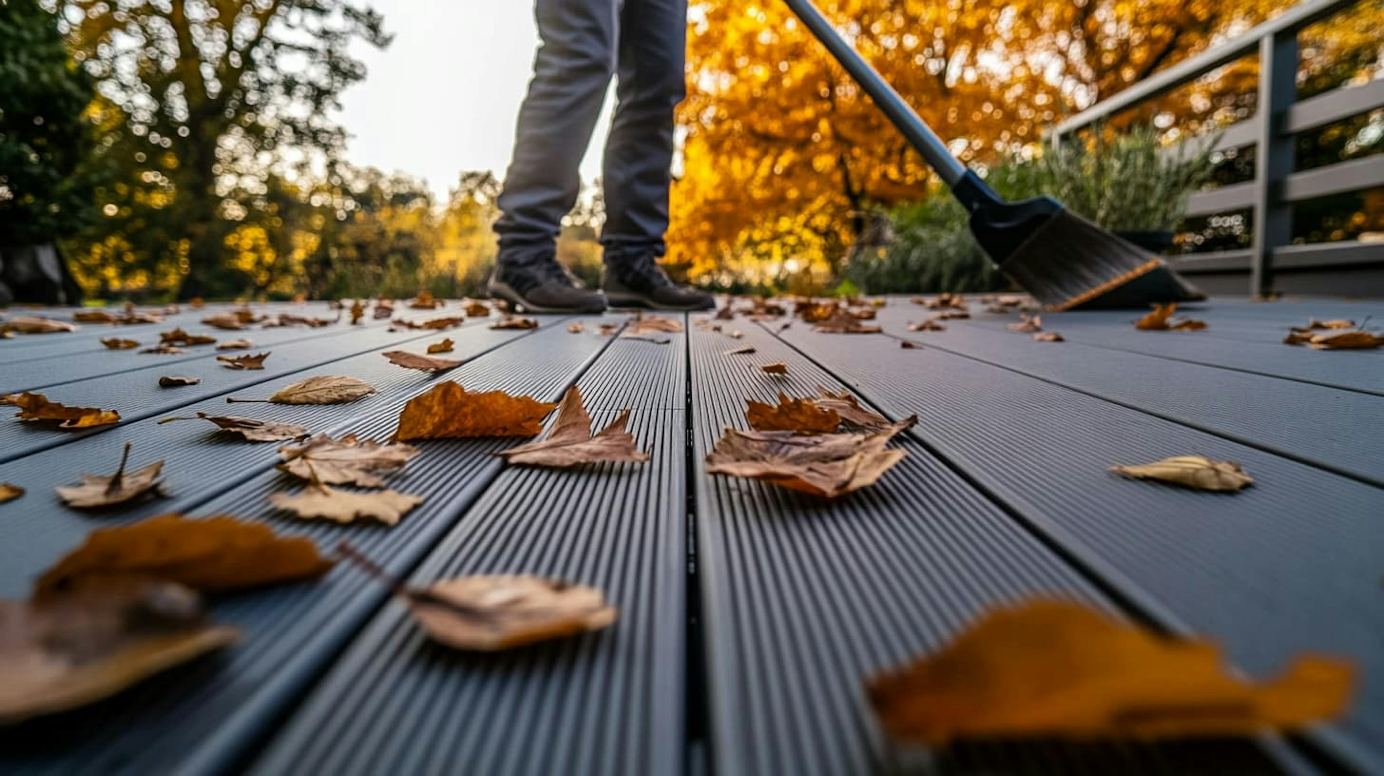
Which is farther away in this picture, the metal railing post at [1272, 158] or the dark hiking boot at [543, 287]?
metal railing post
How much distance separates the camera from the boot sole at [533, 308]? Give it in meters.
1.87
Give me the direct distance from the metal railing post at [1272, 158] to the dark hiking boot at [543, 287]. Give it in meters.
2.25
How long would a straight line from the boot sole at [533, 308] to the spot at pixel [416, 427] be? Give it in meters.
1.13
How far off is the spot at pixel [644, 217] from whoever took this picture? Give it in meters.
1.95
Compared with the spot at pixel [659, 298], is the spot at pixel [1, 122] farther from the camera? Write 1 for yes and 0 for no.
1
